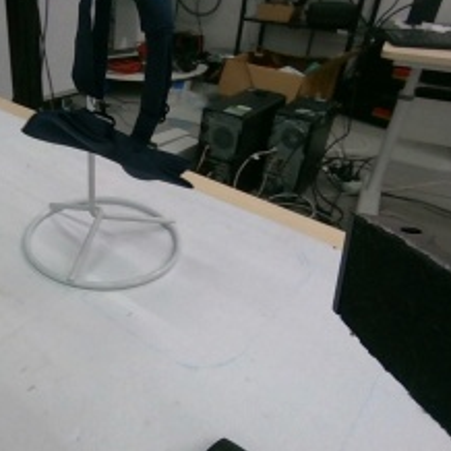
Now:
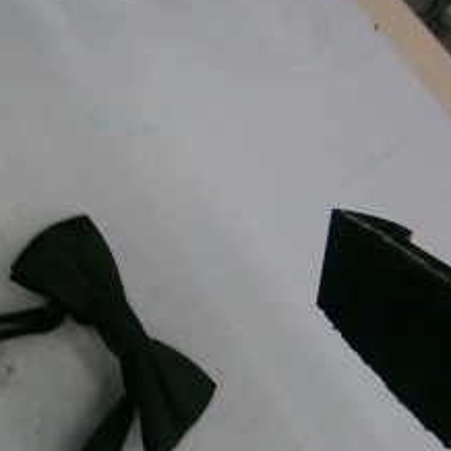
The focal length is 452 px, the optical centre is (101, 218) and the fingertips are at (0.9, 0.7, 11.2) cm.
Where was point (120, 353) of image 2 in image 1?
out of view
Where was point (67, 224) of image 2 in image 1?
[214, 448]
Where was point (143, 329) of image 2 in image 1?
out of view
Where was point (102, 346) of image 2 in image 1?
out of view
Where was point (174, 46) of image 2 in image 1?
[216, 299]
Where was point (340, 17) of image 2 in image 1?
[308, 248]
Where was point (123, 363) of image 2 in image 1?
out of view
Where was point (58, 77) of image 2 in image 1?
[149, 344]
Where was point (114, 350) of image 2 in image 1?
out of view
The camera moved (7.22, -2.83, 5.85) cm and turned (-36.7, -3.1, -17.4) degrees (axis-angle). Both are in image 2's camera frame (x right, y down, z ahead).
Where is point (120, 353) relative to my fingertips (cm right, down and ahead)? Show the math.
In image 1: out of view, so can't triangulate
Estimated depth ≈ 17.4 cm
Right of the camera = (x − centre x) × depth / focal length = (120 − 101) × 17.4 / 452 = 0.7 cm
Down from the camera = (y − centre y) × depth / focal length = (353 − 218) × 17.4 / 452 = 5.2 cm
From the fingertips = (right, down, depth) − fingertips = (0.7, 5.2, 17.4) − (0.9, 0.7, 11.2) = (-0.2, 4.5, 6.2) cm
Would the fingertips close on that exact spot? no
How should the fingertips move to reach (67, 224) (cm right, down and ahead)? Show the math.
In image 1: (214, 448)
Lens distortion: small
Without the rotation = (214, 448) rotated by (36.7, 3.1, 17.4) degrees = (201, 169)
Parallax in x = 201 − 67 = 134 px
Pixels from centre = 201 − 101 = 100 px
Depth = (focal length × move right − pixels from centre × move ahead) / parallax = (452 × 7.22 − 100 × 5.85) / 134 = (3263.44 − 585) / 134 = 2678.44 / 134 = 20.0 cm
Right of the camera = (x − centre x) × depth / focal length = (67 − 101) × 20.0 / 452 = -1.5 cm
Down from the camera = (y − centre y) × depth / focal length = (224 − 218) × 20.0 / 452 = 0.3 cm
From the fingertips = (right, down, depth) − fingertips = (-1.5, 0.3, 20.0) − (0.9, 0.7, 11.2) = (-2.4, -0.4, 8.8) cm
Would the fingertips close on that exact spot? no
